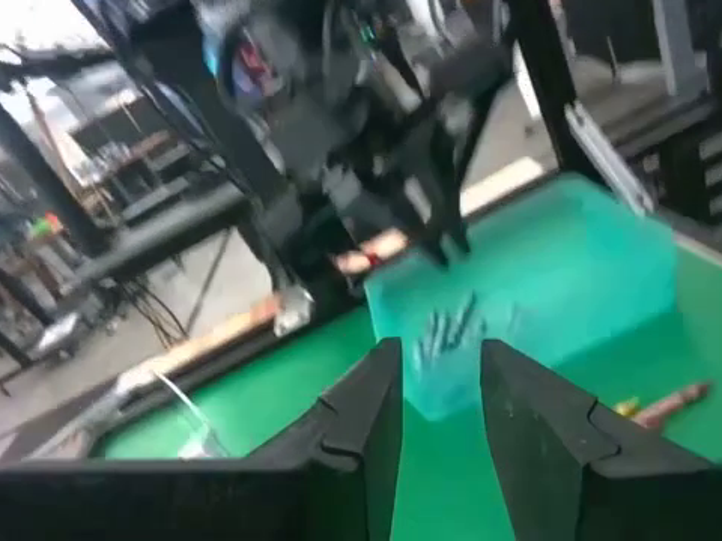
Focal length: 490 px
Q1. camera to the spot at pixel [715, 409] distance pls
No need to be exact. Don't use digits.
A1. two hundred ninety-five millimetres

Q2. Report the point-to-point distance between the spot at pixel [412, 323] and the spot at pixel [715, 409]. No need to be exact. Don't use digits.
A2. two hundred ninety-five millimetres

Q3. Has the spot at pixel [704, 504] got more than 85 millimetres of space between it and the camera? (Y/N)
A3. N

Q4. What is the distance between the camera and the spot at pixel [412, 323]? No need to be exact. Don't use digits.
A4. five hundred thirty-three millimetres

